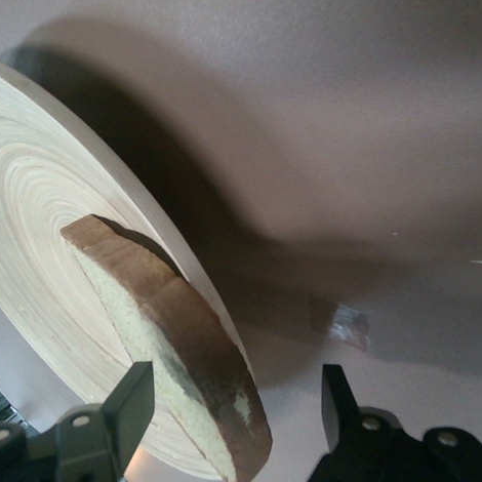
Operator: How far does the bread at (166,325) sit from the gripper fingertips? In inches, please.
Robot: 1.7 in.
